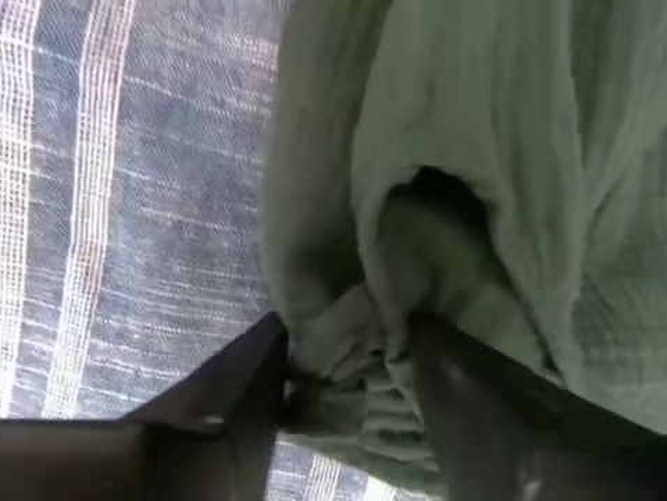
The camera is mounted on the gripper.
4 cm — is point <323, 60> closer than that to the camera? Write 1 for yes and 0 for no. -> 0
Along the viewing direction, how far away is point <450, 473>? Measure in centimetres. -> Roughly 8.4 cm
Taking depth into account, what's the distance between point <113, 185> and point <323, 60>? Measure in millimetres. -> Roughly 51 mm
